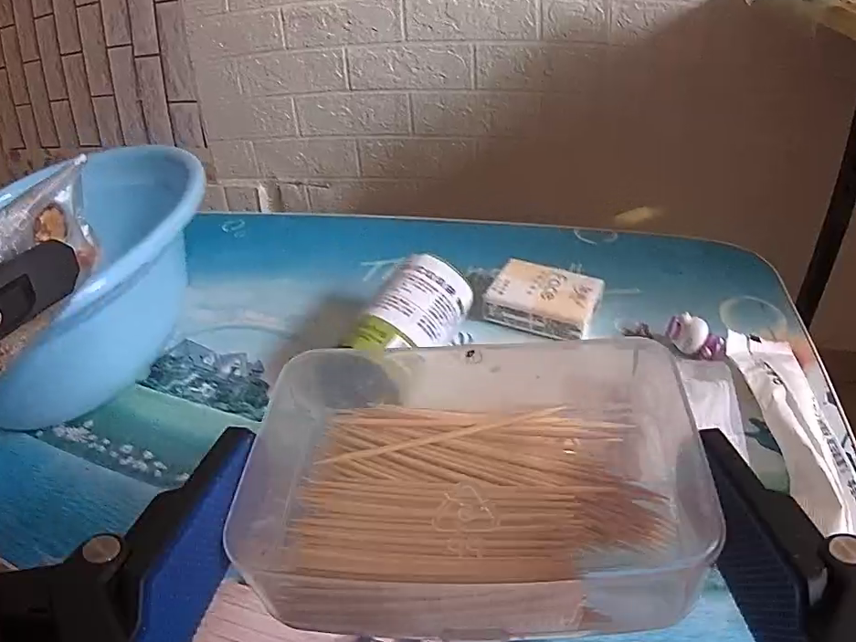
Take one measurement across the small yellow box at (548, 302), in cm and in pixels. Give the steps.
Actual size ≈ 6.4 cm
Opposite edges: (487, 287), (593, 313)
Size in pixels = √((593 - 487)² + (313 - 287)²) = 109 px
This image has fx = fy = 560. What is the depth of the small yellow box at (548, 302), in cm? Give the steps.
Distance = focal length × actual size / size in pixels = 560 × 6.4 / 109 = 32.9 cm
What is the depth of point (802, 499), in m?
0.21
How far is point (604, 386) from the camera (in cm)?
12.6
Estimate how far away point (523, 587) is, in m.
0.09
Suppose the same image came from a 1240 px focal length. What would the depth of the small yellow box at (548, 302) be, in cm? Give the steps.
Distance = focal length × actual size / size in pixels = 1240 × 6.4 / 109 = 72.8 cm
